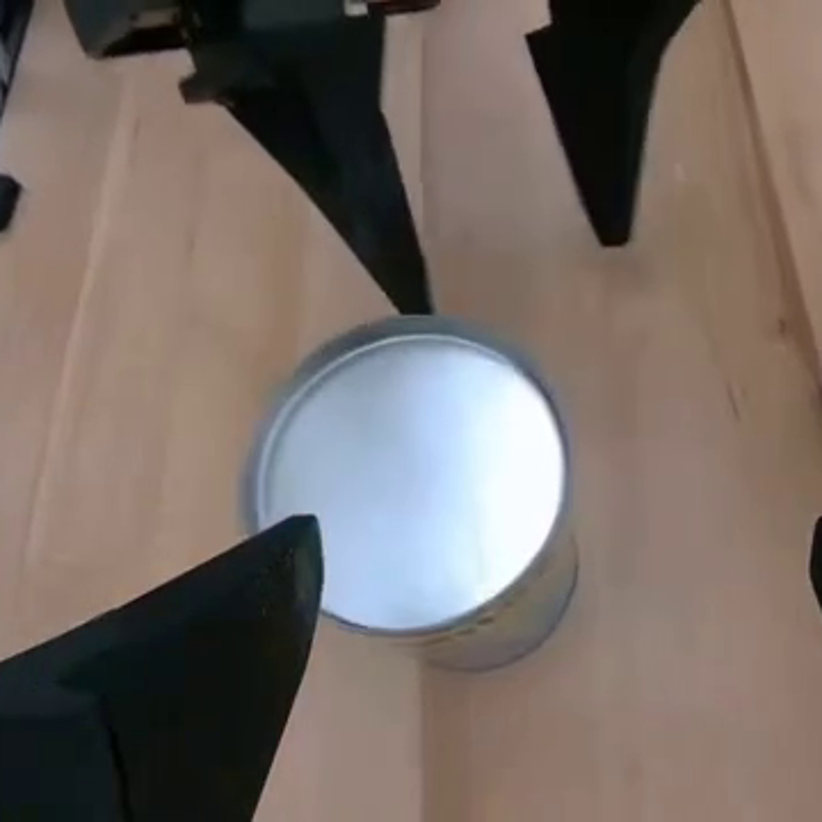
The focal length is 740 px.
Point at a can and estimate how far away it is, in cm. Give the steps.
Position in the image: (409, 444)
Edges: (356, 632), (500, 344)
Apparent size = sqrt((500 - 356)^2 + (632 - 344)^2) = 322 px
Physical size ≈ 6.5 cm
Depth = focal length * physical size / apparent size = 740 * 6.5 / 322 = 14.9 cm
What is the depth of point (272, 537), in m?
0.096
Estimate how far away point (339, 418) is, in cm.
15.9
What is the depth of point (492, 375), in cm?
15.6
